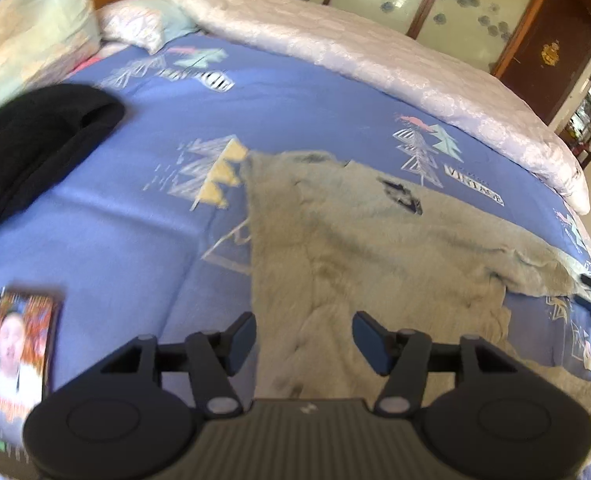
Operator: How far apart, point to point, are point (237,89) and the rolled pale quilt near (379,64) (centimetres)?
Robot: 41.0 centimeters
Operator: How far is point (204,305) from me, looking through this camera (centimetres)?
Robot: 21.1 centimeters
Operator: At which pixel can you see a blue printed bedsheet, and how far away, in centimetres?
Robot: (285,111), 43.8 centimeters
